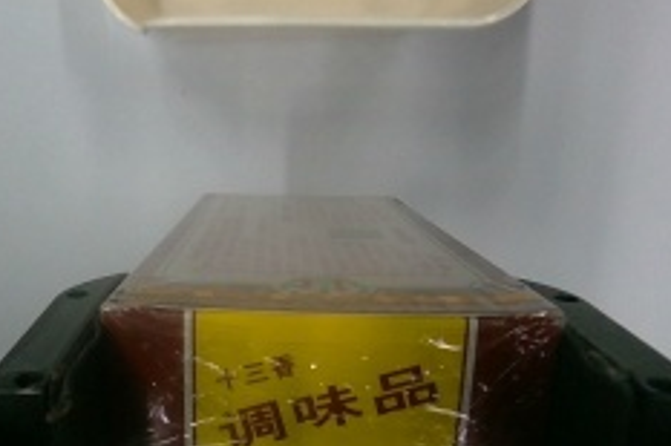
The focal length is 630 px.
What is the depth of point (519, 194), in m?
0.295
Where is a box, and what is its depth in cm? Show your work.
Location: (329, 343)
Endpoints: (107, 333), (557, 333)
Size in the image = 557 - 107 = 450 px
Actual size ~ 5.8 cm
Depth = focal length * actual size / size in the image = 630 * 5.8 / 450 = 8.1 cm
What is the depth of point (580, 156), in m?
0.291
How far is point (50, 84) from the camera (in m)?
0.275
